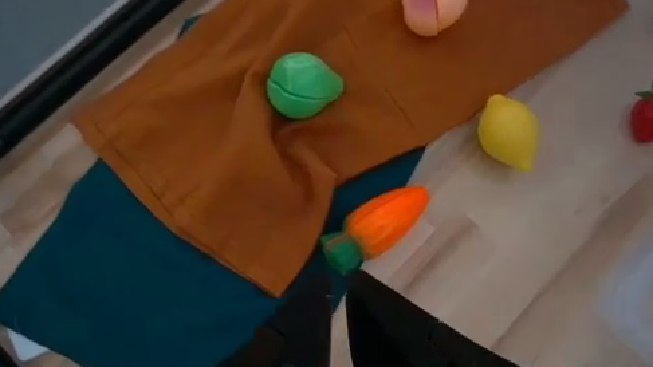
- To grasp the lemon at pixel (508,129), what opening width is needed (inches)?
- 1.8 inches.
